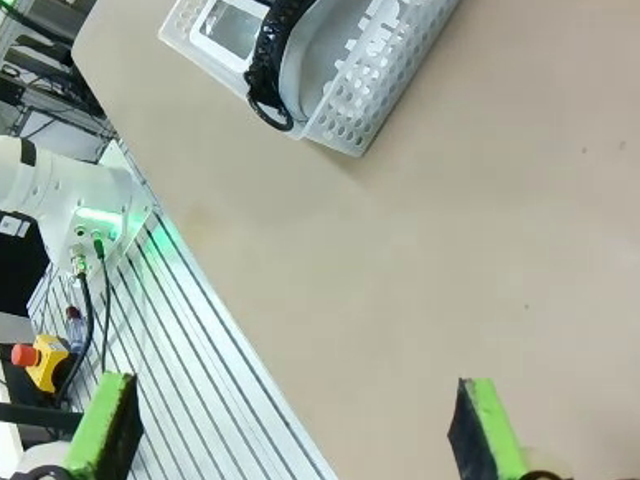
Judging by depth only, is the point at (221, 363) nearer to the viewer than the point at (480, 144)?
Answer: no
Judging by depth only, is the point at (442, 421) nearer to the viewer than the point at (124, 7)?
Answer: yes
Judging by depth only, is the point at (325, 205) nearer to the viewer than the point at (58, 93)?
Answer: yes
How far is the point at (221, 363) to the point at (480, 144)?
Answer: 45 centimeters
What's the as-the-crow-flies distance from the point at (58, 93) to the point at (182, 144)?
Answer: Looks like 224 centimeters.
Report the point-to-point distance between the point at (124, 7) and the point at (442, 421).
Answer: roughly 80 centimeters
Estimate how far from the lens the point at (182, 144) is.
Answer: It's roughly 66 centimeters from the lens.
